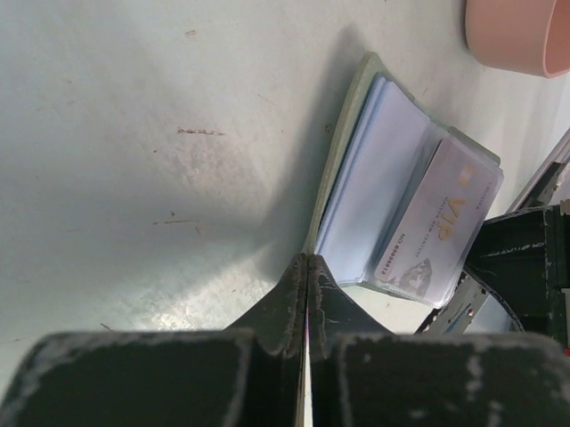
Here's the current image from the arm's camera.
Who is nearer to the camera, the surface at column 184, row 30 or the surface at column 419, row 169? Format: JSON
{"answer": "surface at column 184, row 30"}
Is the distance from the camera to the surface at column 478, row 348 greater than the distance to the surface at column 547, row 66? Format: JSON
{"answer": false}
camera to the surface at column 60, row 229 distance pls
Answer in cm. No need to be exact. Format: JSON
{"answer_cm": 10}
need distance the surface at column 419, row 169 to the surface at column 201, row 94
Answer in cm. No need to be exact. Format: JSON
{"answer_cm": 12}
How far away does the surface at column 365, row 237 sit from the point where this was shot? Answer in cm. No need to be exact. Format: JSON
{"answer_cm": 18}
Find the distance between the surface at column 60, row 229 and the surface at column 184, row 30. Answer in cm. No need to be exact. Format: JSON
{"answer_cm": 6}
